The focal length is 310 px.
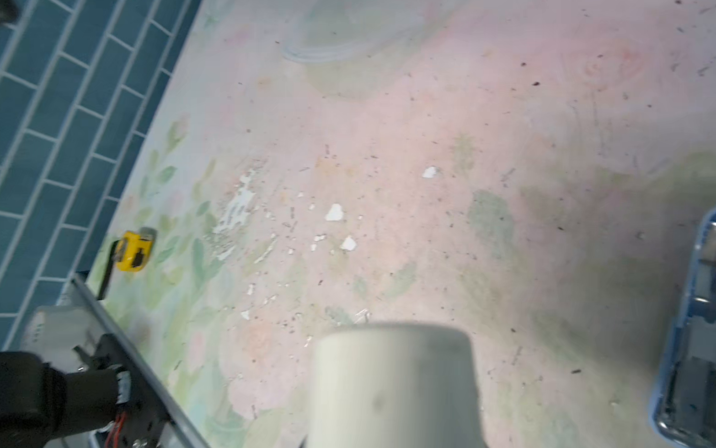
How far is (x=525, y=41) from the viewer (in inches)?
9.25

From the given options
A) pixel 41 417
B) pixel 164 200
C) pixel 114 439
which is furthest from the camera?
pixel 164 200

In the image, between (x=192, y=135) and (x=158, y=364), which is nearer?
(x=158, y=364)

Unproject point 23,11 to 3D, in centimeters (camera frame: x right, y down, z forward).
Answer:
(-48.1, -28.9, 50.3)

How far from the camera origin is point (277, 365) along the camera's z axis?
0.983 ft

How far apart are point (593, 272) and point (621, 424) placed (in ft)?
0.255

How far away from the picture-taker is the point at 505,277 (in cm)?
20.4

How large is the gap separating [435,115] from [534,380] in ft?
0.666

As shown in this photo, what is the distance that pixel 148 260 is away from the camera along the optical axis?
485 millimetres

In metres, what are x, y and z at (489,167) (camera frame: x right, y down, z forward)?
(0.102, -0.040, 0.228)

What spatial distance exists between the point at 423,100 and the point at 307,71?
17.3 cm

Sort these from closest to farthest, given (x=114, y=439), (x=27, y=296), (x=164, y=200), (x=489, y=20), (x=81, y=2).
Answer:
(x=489, y=20) < (x=114, y=439) < (x=164, y=200) < (x=81, y=2) < (x=27, y=296)

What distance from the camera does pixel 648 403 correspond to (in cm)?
15.1

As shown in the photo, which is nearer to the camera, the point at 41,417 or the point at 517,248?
the point at 517,248

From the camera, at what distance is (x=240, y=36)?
49.6 cm

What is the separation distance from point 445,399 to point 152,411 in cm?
42.7

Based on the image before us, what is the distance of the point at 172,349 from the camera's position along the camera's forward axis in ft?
1.312

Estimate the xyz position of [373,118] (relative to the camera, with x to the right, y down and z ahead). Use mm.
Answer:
(17, -97, 305)

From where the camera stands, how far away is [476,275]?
216 mm

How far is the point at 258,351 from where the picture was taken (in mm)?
318

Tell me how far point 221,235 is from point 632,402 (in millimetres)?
406

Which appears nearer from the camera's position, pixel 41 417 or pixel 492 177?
pixel 492 177

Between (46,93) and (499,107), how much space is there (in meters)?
0.678
